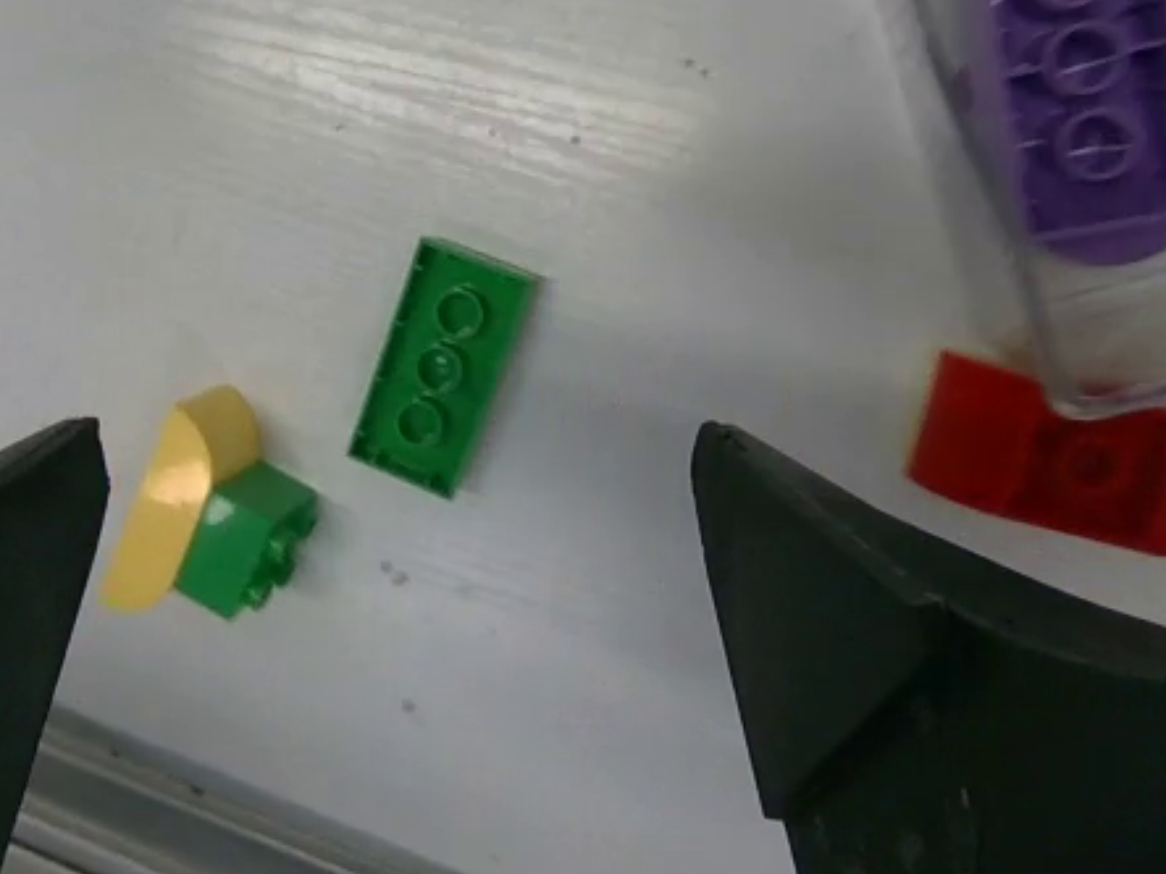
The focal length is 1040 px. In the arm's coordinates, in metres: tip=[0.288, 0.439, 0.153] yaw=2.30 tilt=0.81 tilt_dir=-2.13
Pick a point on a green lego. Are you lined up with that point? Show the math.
Green lego: pixel (468, 300)
Going straight down, the gripper lands at: (557, 344)
Error right in the picture ≈ -0.021 m
Error up in the picture ≈ 0.012 m
Picture right, in the arm's axes = (cos(yaw), sin(yaw)) = (cos(2.30), sin(2.30)) = (-0.666, 0.746)
Picture up, in the arm's axes = (-sin(yaw), cos(yaw)) = (-0.746, -0.666)
Move = error right × picture right + error up × picture up = -0.021 × (-0.666, 0.746) + 0.012 × (-0.746, -0.666) = (0.005, -0.024) m
Goal = tip + move = (0.288, 0.439) + (0.005, -0.024) = (0.293, 0.415) m
Length of the move = √(0.005² + (-0.024)²) = 0.025 m
Lined up (within 0.02 m)? 0.025 ≥ 0.02, so no
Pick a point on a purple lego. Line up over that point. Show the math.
Purple lego: pixel (1099, 38)
Going straight down, the gripper lands at: (557, 344)
Error right in the picture ≈ 0.110 m
Error up in the picture ≈ 0.067 m
Picture right, in the arm's axes = (cos(yaw), sin(yaw)) = (cos(2.30), sin(2.30)) = (-0.666, 0.746)
Picture up, in the arm's axes = (-sin(yaw), cos(yaw)) = (-0.746, -0.666)
Move = error right × picture right + error up × picture up = 0.110 × (-0.666, 0.746) + 0.067 × (-0.746, -0.666) = (-0.123, 0.037) m
Goal = tip + move = (0.288, 0.439) + (-0.123, 0.037) = (0.165, 0.476) m
Length of the move = √((-0.123)² + 0.037²) = 0.128 m
Already lined up (within 0.02 m)? 0.128 ≥ 0.02, so no
